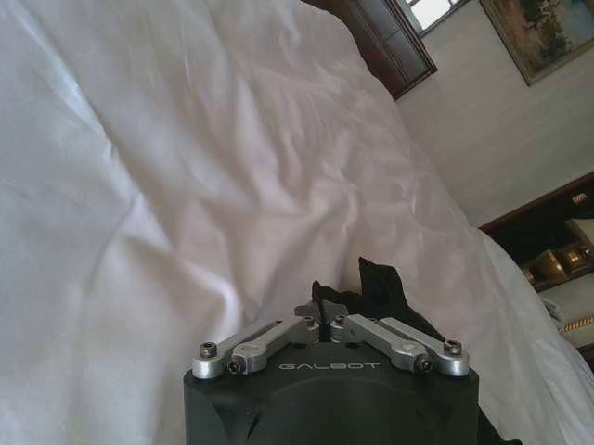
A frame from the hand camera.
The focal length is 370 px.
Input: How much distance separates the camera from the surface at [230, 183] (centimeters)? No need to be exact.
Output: 25 cm
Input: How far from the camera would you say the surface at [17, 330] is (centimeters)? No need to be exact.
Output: 13 cm
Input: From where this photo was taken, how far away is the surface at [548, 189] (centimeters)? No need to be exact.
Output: 331 cm
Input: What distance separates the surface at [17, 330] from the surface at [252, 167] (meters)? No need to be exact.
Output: 0.19 m
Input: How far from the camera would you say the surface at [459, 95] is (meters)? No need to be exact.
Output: 3.13 m
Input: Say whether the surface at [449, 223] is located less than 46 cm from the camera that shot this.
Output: no
